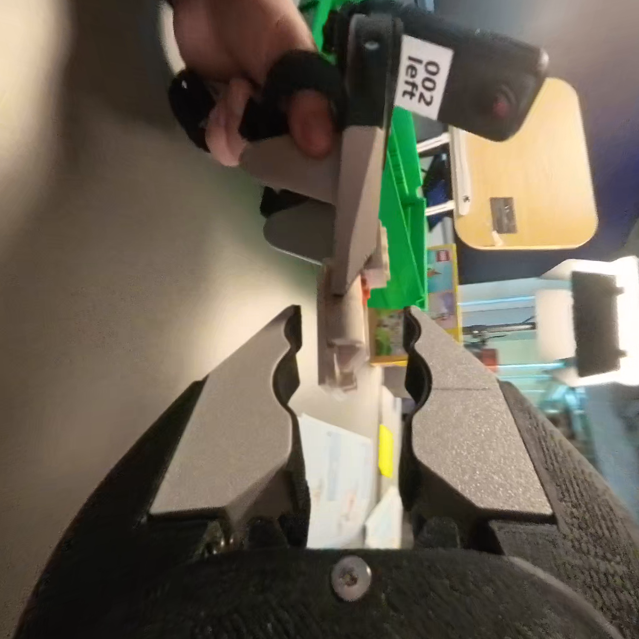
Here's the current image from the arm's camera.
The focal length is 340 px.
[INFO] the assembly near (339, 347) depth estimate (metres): 0.13
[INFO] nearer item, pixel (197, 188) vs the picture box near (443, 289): pixel (197, 188)
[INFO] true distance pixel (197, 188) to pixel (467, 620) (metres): 0.24
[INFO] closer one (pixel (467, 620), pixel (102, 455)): pixel (467, 620)
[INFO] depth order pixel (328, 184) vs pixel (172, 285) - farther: pixel (172, 285)
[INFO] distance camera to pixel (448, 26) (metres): 0.19
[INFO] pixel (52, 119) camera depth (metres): 0.15
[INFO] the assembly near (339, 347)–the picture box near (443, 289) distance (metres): 0.45
